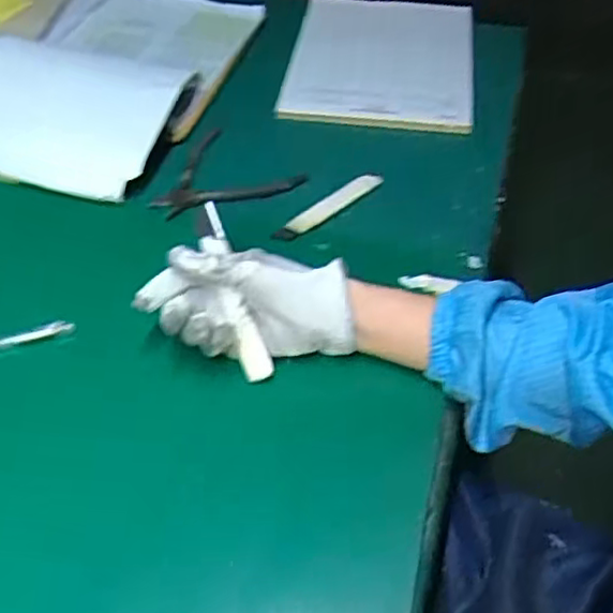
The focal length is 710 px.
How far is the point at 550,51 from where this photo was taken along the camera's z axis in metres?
0.834

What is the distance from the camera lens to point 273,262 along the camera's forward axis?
0.512 m

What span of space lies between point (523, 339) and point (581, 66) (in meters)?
0.525

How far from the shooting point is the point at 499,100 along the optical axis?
0.765 m

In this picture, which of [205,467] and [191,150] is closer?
[205,467]

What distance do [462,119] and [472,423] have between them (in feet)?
1.221

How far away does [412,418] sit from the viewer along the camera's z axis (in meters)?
0.520

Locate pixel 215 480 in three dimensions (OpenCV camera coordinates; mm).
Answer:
(-67, 128, 521)

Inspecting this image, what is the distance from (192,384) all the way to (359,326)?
0.129 meters

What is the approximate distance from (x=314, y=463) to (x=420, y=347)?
0.380ft

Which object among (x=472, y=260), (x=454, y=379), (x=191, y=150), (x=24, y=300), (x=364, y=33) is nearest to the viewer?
(x=454, y=379)

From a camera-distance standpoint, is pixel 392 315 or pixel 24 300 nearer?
pixel 392 315

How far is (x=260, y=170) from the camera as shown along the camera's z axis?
2.189 feet

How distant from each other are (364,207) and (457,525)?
29.2 centimetres

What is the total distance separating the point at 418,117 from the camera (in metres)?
0.747

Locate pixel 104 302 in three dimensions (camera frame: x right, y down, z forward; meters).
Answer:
(-0.212, -0.004, 0.740)

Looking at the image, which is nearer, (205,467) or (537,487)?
(205,467)

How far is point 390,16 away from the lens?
0.901 metres

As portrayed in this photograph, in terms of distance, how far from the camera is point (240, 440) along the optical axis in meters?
0.519

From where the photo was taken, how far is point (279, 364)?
20.96 inches

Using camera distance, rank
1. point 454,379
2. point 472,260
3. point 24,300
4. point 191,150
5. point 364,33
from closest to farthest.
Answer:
point 454,379
point 472,260
point 191,150
point 24,300
point 364,33

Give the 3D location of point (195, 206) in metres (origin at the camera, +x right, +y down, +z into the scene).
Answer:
(-0.102, -0.092, 0.647)

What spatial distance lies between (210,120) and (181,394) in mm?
314
